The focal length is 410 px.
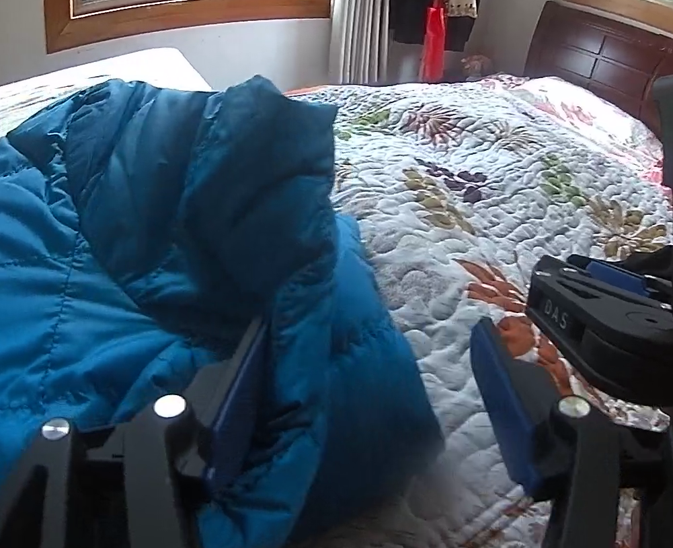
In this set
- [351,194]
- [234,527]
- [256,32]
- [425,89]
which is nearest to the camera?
[234,527]

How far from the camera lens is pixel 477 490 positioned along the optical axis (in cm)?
16.1

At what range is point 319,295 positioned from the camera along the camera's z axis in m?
0.136

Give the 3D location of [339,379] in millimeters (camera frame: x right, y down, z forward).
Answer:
(1, 37, 143)

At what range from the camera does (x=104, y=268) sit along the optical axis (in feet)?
0.524

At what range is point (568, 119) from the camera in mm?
1585

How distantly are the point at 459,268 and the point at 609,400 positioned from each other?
137mm

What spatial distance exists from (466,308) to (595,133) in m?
1.739

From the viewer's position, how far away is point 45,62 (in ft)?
4.342

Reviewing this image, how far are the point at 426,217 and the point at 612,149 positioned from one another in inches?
60.82

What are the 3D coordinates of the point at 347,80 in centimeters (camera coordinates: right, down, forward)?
(4.7, -101.2, 200.9)

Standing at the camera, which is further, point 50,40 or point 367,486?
point 50,40

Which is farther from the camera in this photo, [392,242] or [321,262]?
[392,242]

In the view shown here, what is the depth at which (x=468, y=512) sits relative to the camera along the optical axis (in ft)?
0.501

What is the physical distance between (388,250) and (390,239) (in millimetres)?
11

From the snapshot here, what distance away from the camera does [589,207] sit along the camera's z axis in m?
0.389

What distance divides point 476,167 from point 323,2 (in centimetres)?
192.1

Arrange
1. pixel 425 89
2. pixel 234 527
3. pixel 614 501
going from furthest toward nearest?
pixel 425 89
pixel 234 527
pixel 614 501

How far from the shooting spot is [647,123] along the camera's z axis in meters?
1.530

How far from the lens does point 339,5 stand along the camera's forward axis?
5.809ft

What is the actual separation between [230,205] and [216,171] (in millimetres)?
14

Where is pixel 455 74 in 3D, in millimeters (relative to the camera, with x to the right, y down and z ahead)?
(726, -1228, 2270)

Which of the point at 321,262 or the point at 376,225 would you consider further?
the point at 376,225
